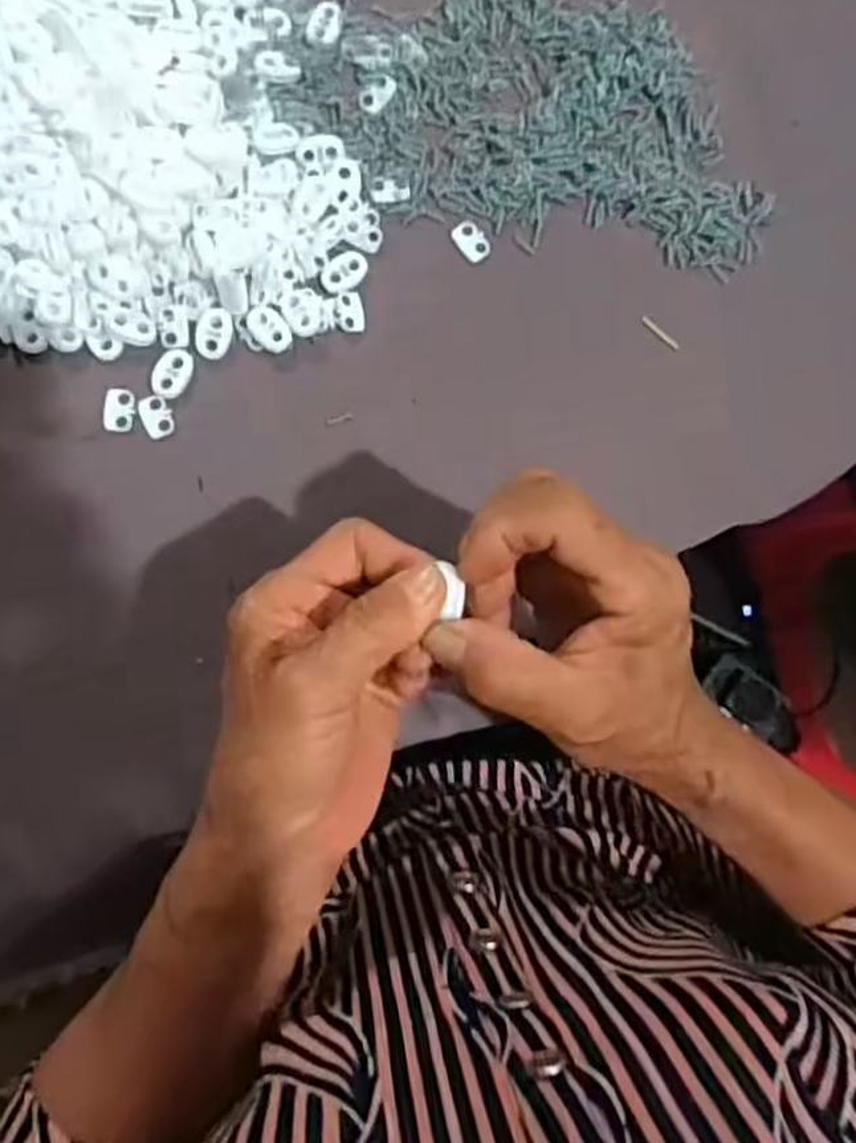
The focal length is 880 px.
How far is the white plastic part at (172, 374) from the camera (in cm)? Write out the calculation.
Endpoints: (172, 349), (172, 400)
Actual span ~ 2.2 cm
Apparent span = 400 - 349 = 51 px
Depth = focal length * actual span / apparent span = 880 * 2.2 / 51 = 38.0 cm
